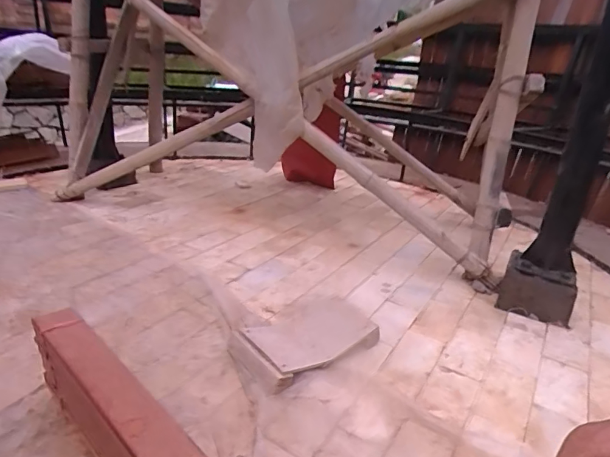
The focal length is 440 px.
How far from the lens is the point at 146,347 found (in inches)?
38.61

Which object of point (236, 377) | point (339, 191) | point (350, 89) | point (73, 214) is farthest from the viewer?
point (350, 89)

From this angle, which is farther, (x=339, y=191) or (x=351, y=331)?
(x=339, y=191)

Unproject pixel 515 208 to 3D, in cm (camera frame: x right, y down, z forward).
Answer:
(101.3, -9.8, 214.6)

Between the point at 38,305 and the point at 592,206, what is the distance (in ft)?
7.19

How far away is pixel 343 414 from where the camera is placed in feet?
2.78

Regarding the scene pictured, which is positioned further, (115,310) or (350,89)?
(350,89)

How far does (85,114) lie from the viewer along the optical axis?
2.23 m

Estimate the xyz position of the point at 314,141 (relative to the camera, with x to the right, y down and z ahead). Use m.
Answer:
(0.028, -0.268, 1.375)

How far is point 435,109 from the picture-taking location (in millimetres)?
2429

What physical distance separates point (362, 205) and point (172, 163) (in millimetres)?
1183

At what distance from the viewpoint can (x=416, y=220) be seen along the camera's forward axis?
1.40 meters

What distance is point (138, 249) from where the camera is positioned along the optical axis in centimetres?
146.0

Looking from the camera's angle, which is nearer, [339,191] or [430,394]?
[430,394]

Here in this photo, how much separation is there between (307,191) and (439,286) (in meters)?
1.01

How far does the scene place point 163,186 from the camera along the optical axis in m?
2.12

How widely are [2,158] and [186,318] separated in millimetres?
1762

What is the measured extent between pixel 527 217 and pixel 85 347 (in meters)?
1.94

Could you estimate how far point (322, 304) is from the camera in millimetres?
1139

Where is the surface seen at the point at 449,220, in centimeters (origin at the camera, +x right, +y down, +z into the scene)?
(62.9, -3.3, 193.4)

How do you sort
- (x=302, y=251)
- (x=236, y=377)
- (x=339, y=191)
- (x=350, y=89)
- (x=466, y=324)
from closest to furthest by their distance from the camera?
(x=236, y=377)
(x=466, y=324)
(x=302, y=251)
(x=339, y=191)
(x=350, y=89)

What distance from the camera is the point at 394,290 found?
1298 millimetres

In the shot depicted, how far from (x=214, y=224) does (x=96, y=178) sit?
51.1cm
